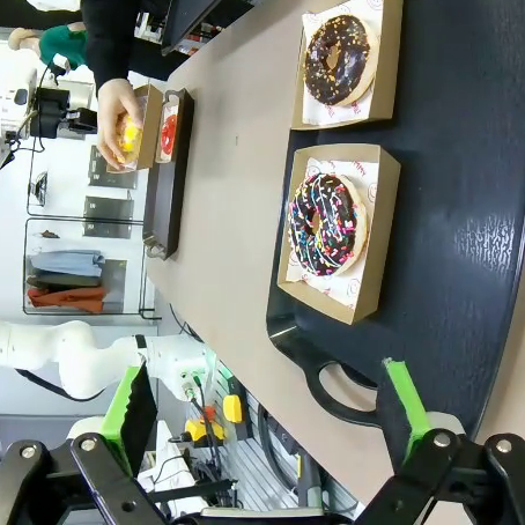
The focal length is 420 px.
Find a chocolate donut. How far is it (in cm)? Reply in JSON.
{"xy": [327, 250], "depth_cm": 35.4}
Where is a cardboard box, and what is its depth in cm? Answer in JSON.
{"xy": [342, 152], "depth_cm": 35.0}
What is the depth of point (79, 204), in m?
4.13
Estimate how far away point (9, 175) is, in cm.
373.8
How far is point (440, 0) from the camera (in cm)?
28.1
